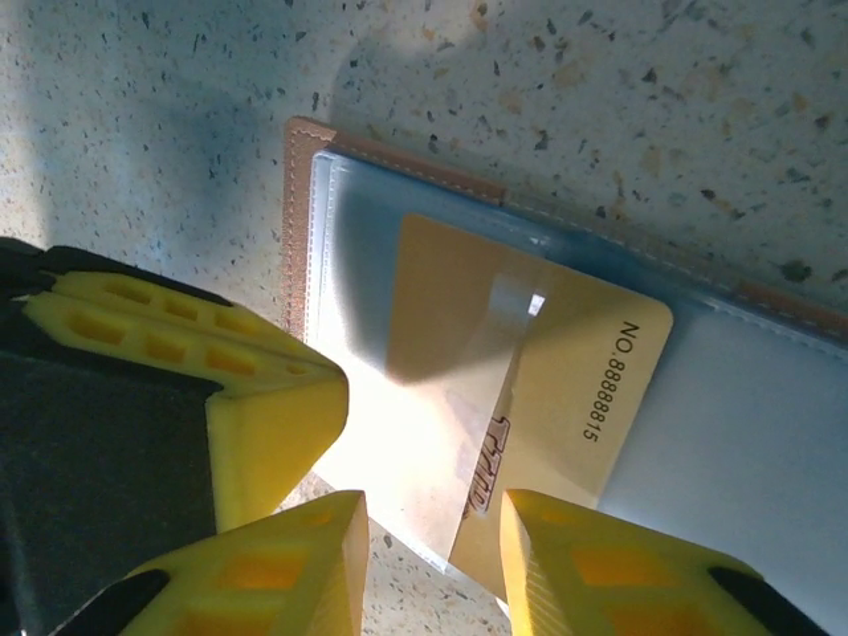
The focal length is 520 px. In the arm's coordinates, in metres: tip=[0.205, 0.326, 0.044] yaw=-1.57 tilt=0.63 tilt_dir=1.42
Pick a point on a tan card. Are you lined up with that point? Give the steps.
Tan card: at (530, 384)
Where the gripper would land if lowered straight down: (504, 446)
Error right in the image ~ 0.005 m
Error up in the image ~ 0.017 m
Image right, in the arm's axes = (cos(yaw), sin(yaw)) = (cos(-1.57), sin(-1.57)) = (0.001, -1.000)
Image up, in the arm's axes = (-sin(yaw), cos(yaw)) = (1.000, 0.001)
Move = error right * image right + error up * image up = 0.005 * (0.001, -1.000) + 0.017 * (1.000, 0.001) = (0.017, -0.005) m
New position = tip + move = (0.205, 0.326) + (0.017, -0.005) = (0.222, 0.321) m
Length of the move = sqrt(0.017**2 + (-0.005)**2) = 0.018 m
Lined up (within 0.02 m)? 0.018 < 0.02, so yes
